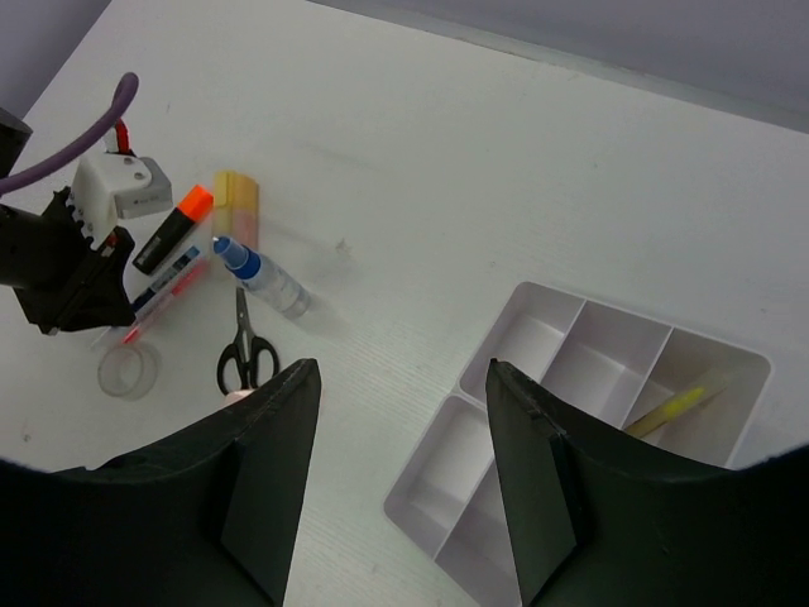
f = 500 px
Query: In Hebrew reading order, which of the yellowish-pink block at [237, 206] or the thin yellow stick at [669, 407] would be read first?
Result: The thin yellow stick.
Query: Once the photo is flipped left to right, which side of the frame holds the orange cap at [195, 202], left or right?
Result: Right.
Query: Put a dot at the midpoint of the orange cap at [195, 202] and the thin yellow stick at [669, 407]: is the orange cap at [195, 202] to the dot's right or left?
Result: Left.
Query: Starting from the middle of the photo, should the arm slide left or right to touch the yellowish-pink block at [237, 206]?
Result: Left.
